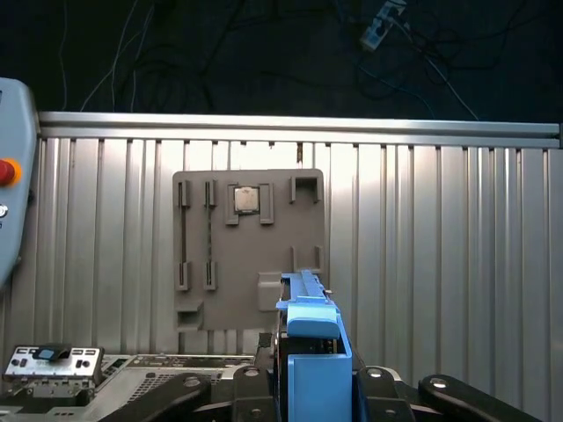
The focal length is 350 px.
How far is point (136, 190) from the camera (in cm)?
48.6
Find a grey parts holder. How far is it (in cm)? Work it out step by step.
Position in the image: (249, 228)
Edge pixels: (248, 171), (250, 328)
Apparent span = √((250 − 248)² + (328 − 171)²) = 157 px
Physical span ≈ 21.6 cm
Depth = focal length × physical span / apparent span = 350 × 21.6 / 157 = 48.2 cm
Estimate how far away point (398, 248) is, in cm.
49.2
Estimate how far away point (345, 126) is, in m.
0.494
